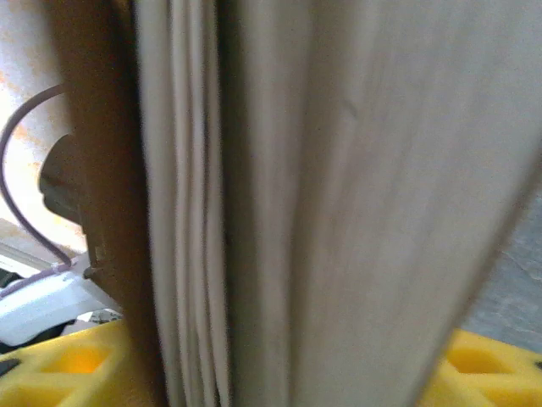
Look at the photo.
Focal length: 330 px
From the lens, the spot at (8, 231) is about 0.69 m away.
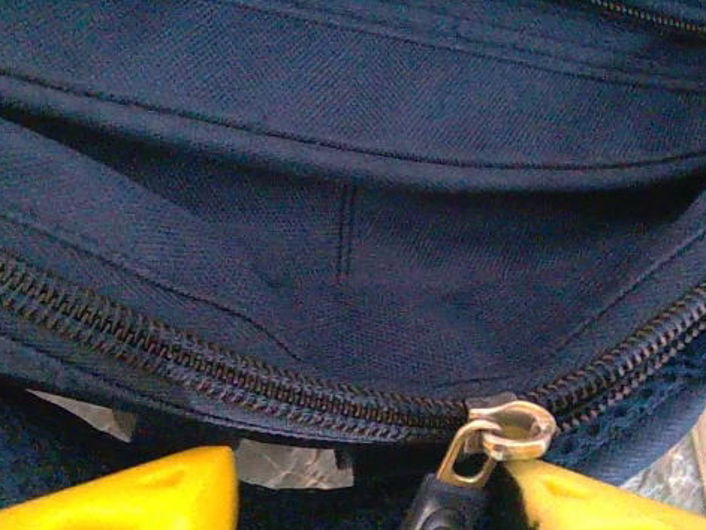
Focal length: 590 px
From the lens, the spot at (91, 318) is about 0.08 m away.
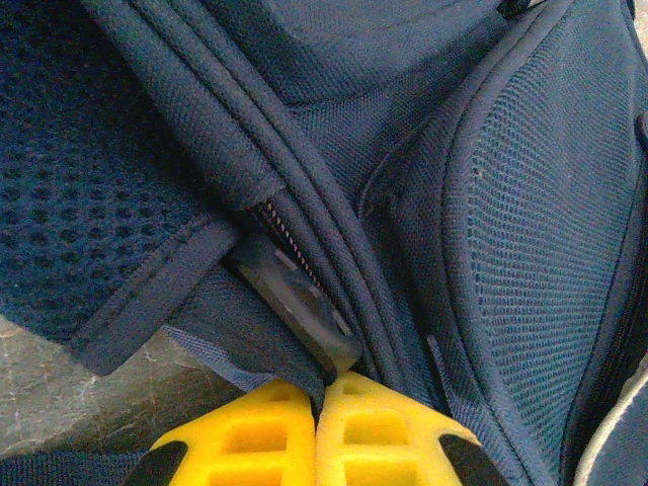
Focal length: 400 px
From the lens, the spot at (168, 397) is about 0.13 m away.
